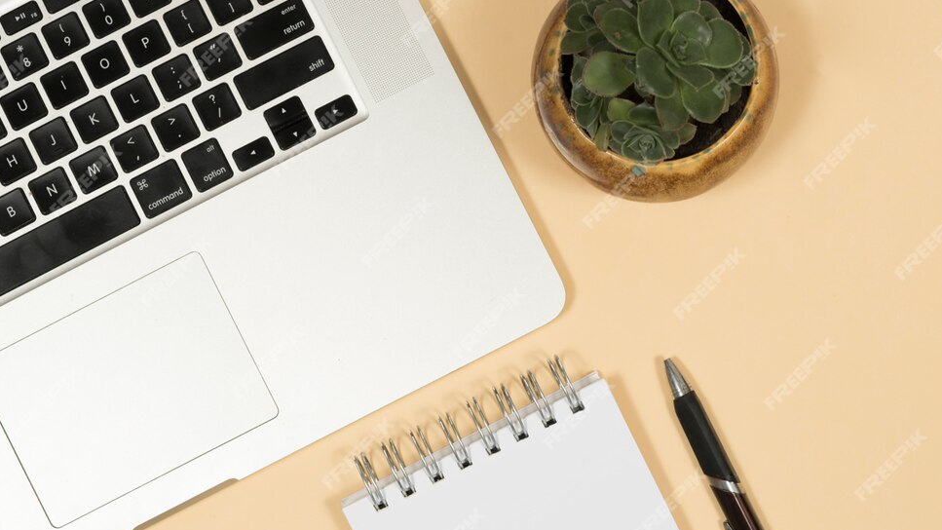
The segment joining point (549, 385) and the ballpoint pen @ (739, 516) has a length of 9.9 cm.
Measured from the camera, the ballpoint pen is 51.6 cm away.
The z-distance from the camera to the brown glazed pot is 45.5 cm.
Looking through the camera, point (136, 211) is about 48.0 cm away.
